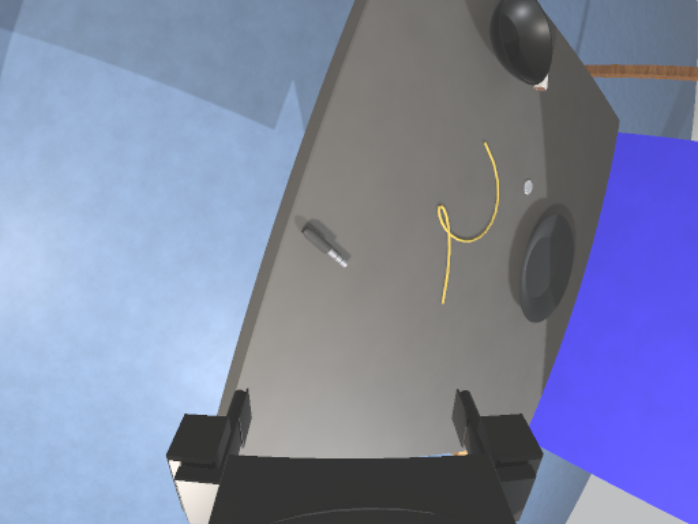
Question: I want to know how far the plate located at 545,268 is from the plug located at 322,244.
Answer: 46.6 centimetres

Question: what is distance of point 442,150 to the camera
Answer: 52.0 centimetres

Question: How much distance separates the camera from the plate located at 545,268?
Answer: 72.1 centimetres

Question: What's the as-the-crow-flies distance from point 597,274 to the bowl located at 521,37?
Answer: 56.7 centimetres

